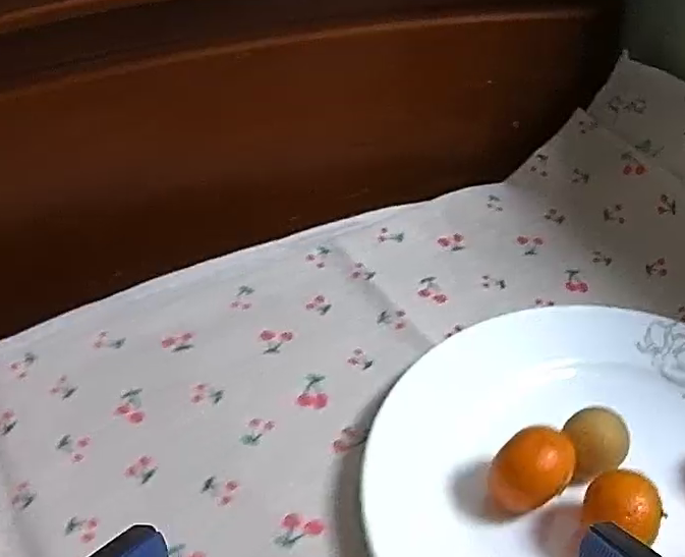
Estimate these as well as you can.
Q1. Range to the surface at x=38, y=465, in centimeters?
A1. 28.4 cm

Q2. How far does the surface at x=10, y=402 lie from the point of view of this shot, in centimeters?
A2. 30.9 cm

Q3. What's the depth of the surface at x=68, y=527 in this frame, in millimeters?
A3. 263 mm

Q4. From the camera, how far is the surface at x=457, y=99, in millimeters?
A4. 421 mm

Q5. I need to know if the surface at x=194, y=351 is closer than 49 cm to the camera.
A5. yes

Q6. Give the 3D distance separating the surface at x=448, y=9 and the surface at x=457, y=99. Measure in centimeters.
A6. 5.5 cm

